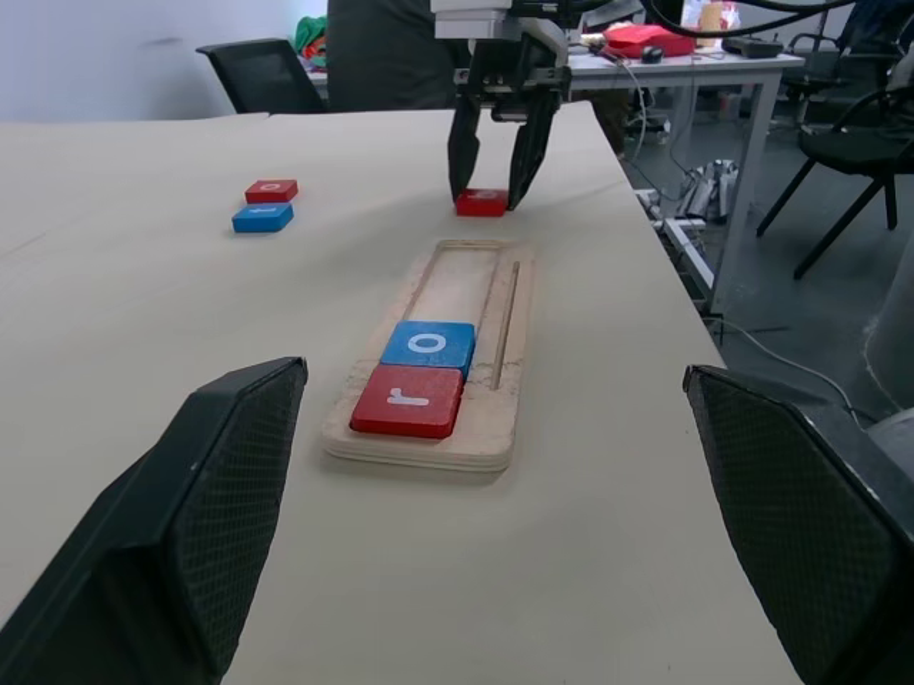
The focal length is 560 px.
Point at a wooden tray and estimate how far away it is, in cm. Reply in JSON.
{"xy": [477, 281], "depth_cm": 26.6}
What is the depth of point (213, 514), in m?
0.064
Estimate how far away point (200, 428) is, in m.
0.068
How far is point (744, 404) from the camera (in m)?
0.082
